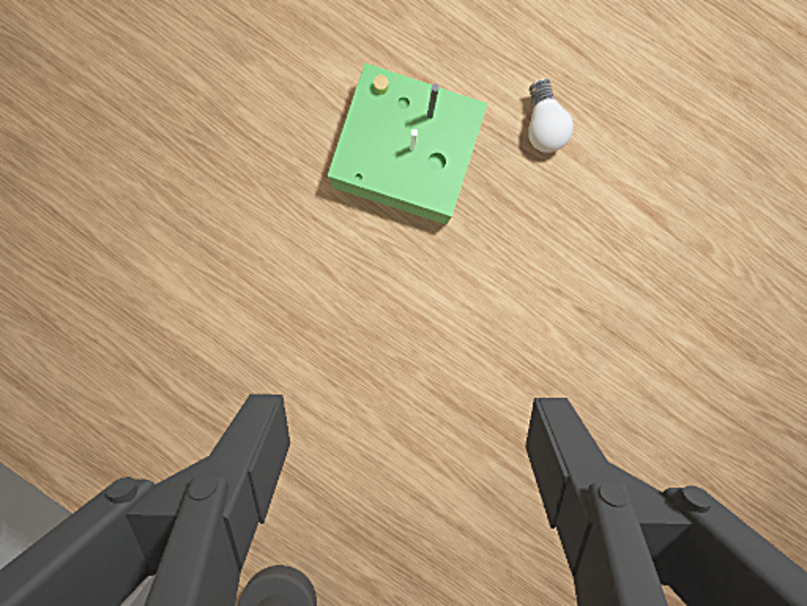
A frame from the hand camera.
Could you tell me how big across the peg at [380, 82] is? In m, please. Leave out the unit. 0.016
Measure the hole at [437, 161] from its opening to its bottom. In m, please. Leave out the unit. 0.010
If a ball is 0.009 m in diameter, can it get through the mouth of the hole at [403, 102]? Yes
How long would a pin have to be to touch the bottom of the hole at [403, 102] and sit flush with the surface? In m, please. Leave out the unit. 0.006
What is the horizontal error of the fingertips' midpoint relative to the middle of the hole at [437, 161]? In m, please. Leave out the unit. 0.206
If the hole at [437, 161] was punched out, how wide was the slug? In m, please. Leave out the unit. 0.021
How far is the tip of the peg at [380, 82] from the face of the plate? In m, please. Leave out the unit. 0.012
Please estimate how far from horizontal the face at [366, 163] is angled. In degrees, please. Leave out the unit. 0
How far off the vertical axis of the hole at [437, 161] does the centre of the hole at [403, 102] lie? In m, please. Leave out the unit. 0.076
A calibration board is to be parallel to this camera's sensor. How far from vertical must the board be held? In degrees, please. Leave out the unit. 88
